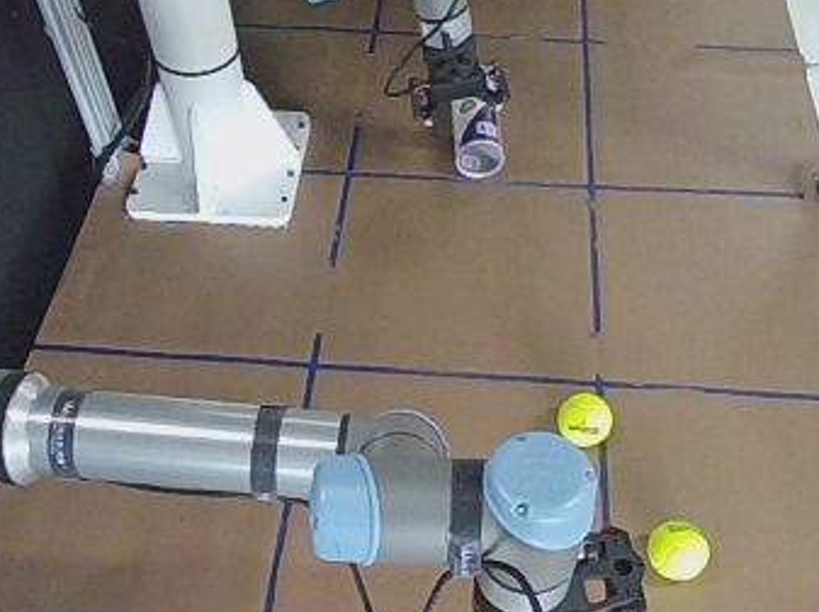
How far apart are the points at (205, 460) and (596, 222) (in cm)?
88.7
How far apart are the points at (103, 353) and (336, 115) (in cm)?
60.6
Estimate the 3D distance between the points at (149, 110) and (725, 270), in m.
0.924
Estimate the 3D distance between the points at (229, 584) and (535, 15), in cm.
125.9
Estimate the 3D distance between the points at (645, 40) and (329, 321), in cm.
89.3
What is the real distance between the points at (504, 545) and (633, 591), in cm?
16.5
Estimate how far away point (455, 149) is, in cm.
148.6
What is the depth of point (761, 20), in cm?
173.7
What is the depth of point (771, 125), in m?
1.560
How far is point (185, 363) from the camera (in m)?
1.258
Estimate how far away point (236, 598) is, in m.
1.058
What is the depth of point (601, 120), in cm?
156.4
